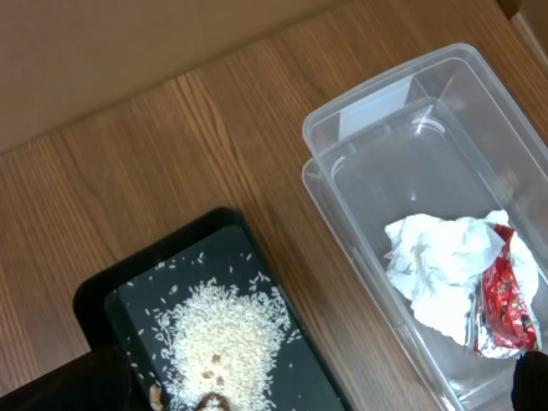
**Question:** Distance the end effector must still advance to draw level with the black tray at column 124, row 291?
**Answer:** About 0.278 metres.

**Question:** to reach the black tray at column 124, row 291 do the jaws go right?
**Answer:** No.

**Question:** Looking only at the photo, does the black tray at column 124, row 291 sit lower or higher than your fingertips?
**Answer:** Higher.

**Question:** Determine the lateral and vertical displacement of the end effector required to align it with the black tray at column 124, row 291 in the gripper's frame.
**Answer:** 0.210 metres left; 0.177 metres down.

